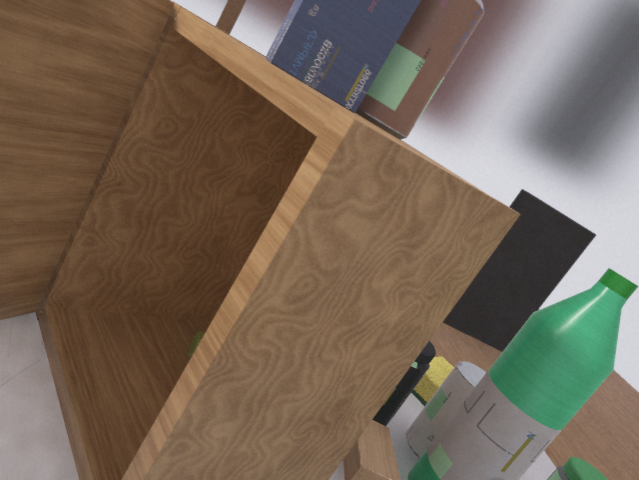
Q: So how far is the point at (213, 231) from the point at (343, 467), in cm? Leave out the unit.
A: 28.1
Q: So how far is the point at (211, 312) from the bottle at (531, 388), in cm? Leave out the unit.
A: 35.4
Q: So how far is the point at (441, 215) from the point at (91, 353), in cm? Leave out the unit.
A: 33.0
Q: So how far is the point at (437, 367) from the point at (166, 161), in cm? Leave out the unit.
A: 54.7
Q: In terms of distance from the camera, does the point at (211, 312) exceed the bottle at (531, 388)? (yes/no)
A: Yes.
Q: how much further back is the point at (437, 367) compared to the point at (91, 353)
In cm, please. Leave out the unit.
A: 35.2
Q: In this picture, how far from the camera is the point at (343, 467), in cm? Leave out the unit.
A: 52.4
